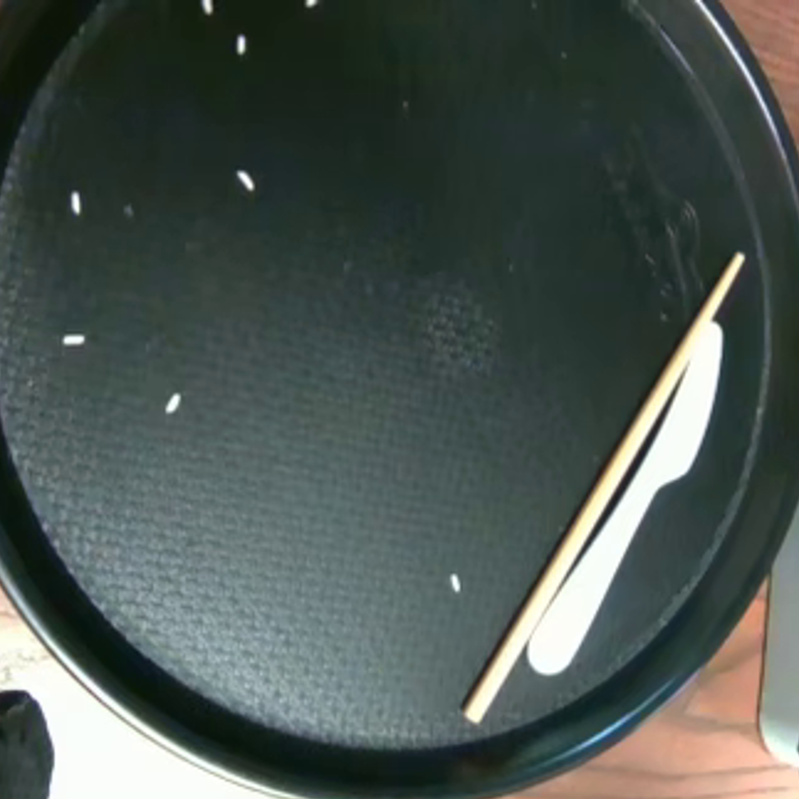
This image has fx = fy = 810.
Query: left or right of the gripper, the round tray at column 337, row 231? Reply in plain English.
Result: Hmm, left.
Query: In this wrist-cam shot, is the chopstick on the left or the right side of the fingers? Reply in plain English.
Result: Right!
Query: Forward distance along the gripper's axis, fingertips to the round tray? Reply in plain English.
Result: The round tray: 228 mm.
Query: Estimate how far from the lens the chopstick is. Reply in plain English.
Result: About 343 mm from the camera.
